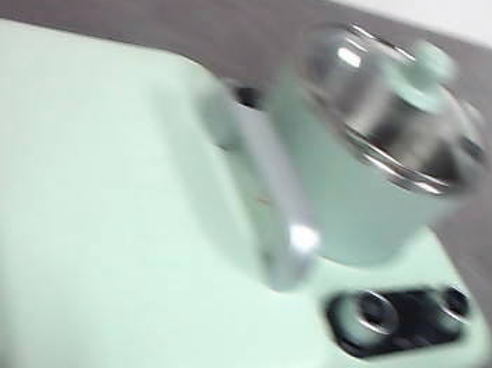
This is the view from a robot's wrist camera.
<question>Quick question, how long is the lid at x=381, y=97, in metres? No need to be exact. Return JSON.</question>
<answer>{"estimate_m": 0.15}</answer>
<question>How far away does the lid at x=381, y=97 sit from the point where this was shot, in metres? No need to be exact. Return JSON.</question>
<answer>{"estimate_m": 0.43}</answer>
